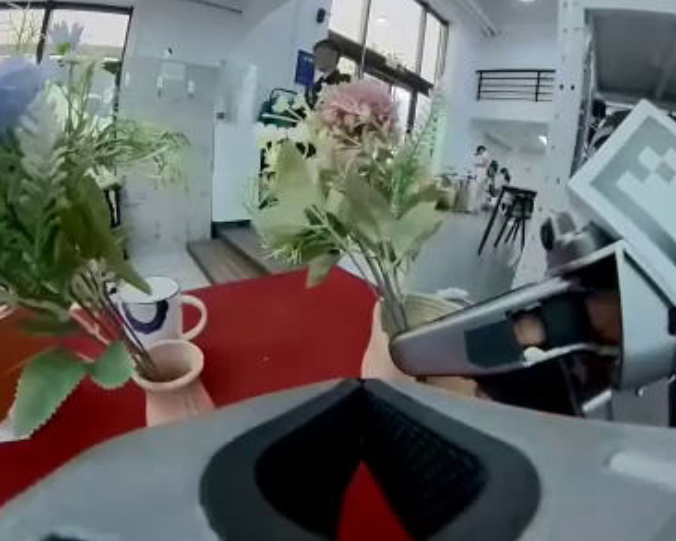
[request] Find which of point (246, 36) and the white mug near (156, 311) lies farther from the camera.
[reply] Point (246, 36).
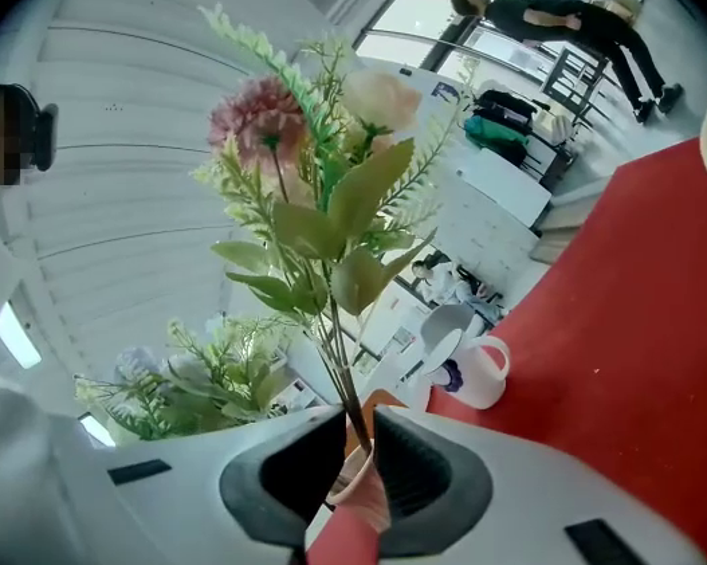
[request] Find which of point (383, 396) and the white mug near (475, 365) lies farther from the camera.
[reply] Point (383, 396).
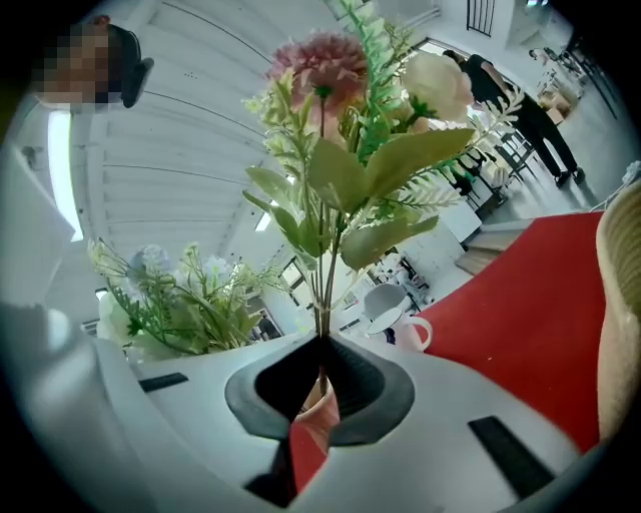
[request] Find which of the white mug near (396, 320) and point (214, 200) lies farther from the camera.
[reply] Point (214, 200).
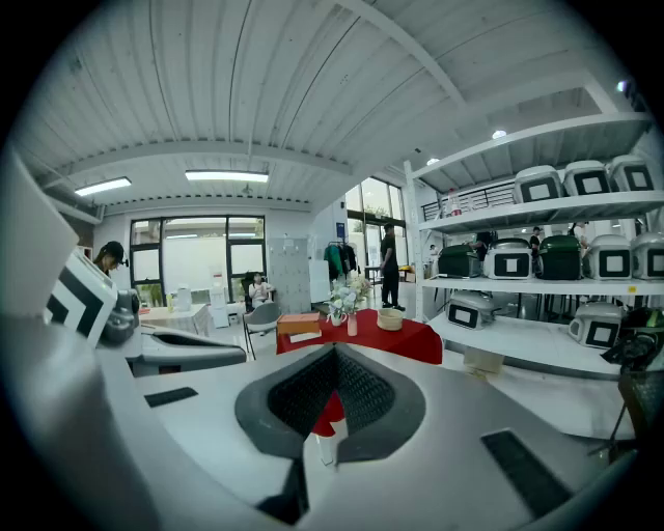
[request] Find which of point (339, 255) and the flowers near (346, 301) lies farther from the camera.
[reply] Point (339, 255).
